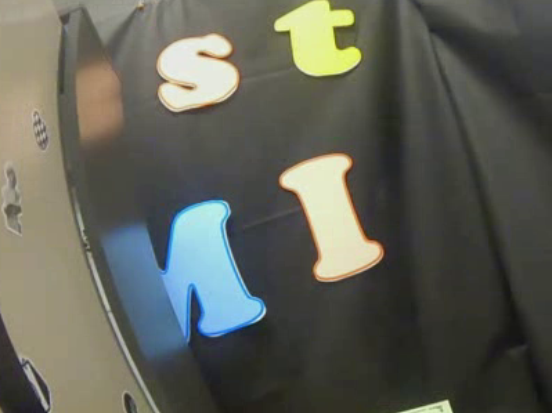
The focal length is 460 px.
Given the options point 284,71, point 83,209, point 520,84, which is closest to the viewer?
point 83,209

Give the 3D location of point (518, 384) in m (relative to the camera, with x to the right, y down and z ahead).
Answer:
(0.531, 0.450, 0.807)

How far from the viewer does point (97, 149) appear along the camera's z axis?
1.678ft

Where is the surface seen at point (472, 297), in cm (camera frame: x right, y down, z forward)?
(43.3, 22.5, 89.2)

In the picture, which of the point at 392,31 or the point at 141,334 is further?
the point at 392,31

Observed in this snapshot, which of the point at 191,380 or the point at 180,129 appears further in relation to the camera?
the point at 180,129

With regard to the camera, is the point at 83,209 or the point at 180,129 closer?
the point at 83,209

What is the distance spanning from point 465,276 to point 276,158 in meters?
0.527

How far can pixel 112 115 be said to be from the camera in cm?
65.5

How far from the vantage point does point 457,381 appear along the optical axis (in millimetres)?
887

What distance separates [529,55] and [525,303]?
0.605 m

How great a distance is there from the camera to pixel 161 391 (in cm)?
42.6

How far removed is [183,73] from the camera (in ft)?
3.345

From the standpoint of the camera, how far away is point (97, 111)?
0.545 metres

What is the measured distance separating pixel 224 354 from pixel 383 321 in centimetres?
36.9

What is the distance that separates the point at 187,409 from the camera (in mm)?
507

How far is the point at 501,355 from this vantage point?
2.785 ft

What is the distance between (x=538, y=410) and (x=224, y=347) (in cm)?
73.2

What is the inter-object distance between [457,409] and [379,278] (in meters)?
0.410

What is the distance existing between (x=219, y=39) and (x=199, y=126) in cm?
28.0

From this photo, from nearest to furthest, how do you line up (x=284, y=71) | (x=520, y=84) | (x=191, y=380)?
1. (x=191, y=380)
2. (x=520, y=84)
3. (x=284, y=71)

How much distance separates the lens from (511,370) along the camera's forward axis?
0.824 meters

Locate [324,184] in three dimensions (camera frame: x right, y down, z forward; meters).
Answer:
(0.106, -0.056, 0.999)
